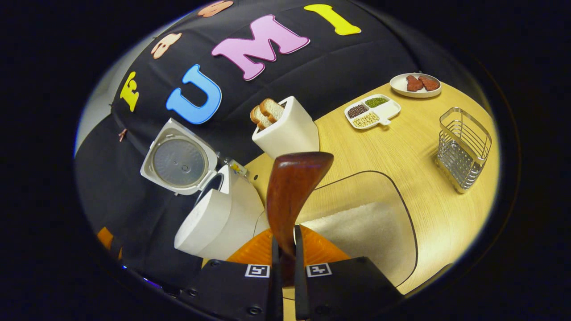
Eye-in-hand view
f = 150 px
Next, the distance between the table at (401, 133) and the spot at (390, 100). About 0.158 m.
